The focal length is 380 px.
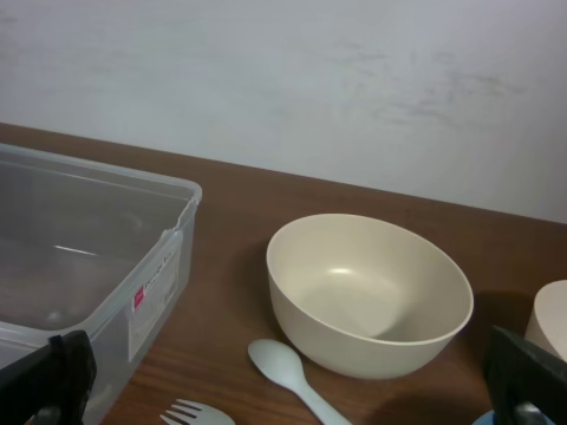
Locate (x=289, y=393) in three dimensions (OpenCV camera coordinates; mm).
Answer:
(5, 131, 278)

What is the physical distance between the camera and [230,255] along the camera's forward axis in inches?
16.50

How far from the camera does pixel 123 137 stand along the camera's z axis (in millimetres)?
655

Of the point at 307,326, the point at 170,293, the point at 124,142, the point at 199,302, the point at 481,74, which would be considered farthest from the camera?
the point at 124,142

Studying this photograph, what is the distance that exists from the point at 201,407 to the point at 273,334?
0.09m

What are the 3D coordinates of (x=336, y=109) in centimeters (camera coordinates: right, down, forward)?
(8.0, -15.7, 58.4)

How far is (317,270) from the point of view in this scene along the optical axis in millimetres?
388

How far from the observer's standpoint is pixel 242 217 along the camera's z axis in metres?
0.50

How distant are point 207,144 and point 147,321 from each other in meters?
0.42

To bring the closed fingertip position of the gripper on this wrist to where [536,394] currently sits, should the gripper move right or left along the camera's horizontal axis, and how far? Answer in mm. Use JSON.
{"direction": "right", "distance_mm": 52}

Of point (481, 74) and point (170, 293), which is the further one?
point (481, 74)

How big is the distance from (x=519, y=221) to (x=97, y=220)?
1.963 feet

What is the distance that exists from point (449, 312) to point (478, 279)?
17.1 centimetres

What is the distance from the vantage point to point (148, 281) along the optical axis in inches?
9.45

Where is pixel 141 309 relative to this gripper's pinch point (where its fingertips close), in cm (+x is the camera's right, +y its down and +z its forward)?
(-9.0, 2.8, 15.0)

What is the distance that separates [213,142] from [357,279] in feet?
1.18

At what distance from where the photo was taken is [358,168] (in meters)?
0.62

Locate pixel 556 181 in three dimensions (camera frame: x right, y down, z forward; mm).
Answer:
(421, -48, 589)

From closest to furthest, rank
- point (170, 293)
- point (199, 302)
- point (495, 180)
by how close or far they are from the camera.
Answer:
point (170, 293)
point (199, 302)
point (495, 180)

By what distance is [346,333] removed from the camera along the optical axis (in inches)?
9.87

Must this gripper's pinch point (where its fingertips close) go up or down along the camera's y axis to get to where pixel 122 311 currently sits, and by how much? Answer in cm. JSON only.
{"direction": "down", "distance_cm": 2.1}

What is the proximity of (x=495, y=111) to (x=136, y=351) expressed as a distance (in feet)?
1.83

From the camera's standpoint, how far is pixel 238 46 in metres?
0.56

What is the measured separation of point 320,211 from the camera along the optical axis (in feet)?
1.78

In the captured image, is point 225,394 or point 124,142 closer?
point 225,394

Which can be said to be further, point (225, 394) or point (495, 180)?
point (495, 180)

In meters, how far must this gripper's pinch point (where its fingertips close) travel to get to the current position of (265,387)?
0.21
